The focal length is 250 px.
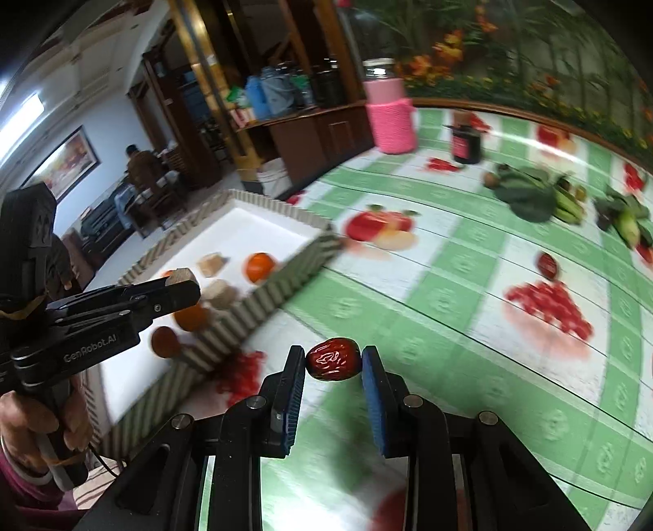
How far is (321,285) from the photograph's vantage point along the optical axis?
23.6cm

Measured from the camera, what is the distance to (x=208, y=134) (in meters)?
3.293

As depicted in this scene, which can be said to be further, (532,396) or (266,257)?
(266,257)

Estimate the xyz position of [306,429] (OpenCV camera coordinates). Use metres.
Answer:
(-0.015, 0.092, 0.150)

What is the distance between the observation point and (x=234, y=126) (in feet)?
5.232

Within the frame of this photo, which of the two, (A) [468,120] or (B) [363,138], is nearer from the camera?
(A) [468,120]

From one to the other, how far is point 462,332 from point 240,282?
214mm

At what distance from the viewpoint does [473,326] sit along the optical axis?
0.167 metres

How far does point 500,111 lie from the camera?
0.655m

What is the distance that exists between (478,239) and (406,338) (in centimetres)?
13.5

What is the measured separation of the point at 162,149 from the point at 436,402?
5.084 metres

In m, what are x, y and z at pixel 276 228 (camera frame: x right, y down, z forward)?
(-0.065, -0.078, 0.304)

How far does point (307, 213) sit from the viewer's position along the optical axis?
25.2 centimetres

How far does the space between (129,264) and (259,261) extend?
322.5 cm

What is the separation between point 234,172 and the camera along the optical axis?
3254 mm

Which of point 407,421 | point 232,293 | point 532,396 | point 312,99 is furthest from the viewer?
point 312,99

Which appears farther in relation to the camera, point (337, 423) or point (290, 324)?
point (290, 324)

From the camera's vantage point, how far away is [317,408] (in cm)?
15.9

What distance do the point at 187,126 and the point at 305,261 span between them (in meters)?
3.801

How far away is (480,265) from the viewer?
201 mm

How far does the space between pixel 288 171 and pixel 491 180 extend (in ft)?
5.286

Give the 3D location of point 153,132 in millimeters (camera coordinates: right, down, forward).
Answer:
(-3118, -2833, 3005)

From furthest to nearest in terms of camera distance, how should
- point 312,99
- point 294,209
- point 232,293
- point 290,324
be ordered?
point 312,99, point 294,209, point 232,293, point 290,324
